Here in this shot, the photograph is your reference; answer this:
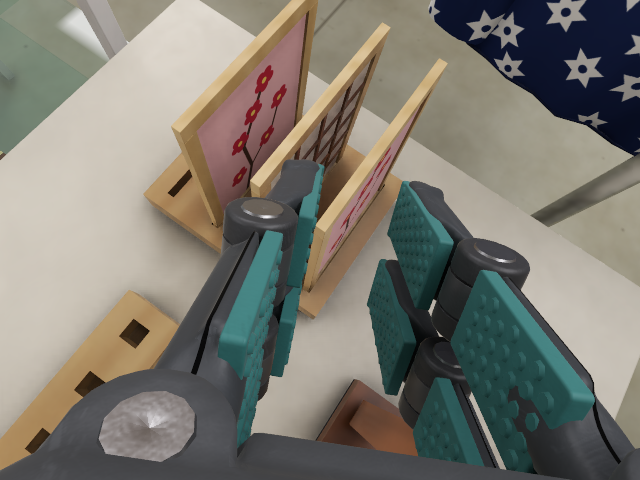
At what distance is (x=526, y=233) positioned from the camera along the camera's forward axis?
42.3 cm

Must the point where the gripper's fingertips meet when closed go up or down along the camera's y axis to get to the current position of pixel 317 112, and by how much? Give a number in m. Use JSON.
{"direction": "up", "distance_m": 0.076}

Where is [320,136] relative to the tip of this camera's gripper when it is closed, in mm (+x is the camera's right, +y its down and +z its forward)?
(-9, -72, 126)

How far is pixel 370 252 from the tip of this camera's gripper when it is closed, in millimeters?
275

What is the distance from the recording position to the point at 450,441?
84mm

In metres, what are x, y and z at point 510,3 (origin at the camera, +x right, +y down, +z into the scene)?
(0.192, -0.238, 0.408)

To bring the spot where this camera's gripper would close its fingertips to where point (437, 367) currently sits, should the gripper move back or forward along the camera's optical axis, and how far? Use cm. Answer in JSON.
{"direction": "back", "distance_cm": 3.0}

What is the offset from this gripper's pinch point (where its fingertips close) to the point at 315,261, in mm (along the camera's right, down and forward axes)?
(-12, 6, 127)

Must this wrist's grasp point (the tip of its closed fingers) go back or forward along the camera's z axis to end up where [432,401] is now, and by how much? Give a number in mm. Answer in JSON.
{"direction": "back", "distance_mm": 33}

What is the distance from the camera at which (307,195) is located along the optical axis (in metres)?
0.104

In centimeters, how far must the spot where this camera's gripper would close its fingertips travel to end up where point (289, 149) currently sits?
10.0

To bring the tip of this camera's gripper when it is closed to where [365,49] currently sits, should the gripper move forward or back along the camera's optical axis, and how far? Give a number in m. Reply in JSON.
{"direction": "forward", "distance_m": 0.103}

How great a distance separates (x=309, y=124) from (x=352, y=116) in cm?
11.0

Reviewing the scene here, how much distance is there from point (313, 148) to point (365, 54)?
0.205 ft

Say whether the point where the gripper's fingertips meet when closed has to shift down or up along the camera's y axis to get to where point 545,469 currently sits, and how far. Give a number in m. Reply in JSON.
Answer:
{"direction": "down", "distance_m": 0.024}

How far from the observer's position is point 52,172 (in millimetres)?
392

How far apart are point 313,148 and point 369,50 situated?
0.065 metres

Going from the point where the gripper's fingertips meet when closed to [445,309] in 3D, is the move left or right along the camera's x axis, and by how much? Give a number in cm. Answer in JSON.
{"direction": "right", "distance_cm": 2.0}

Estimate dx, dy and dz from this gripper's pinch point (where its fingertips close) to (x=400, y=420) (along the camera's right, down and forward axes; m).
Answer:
(0.036, 0.095, 0.102)

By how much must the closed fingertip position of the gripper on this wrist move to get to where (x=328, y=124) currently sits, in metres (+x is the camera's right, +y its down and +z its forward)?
(-0.004, -0.082, 0.133)
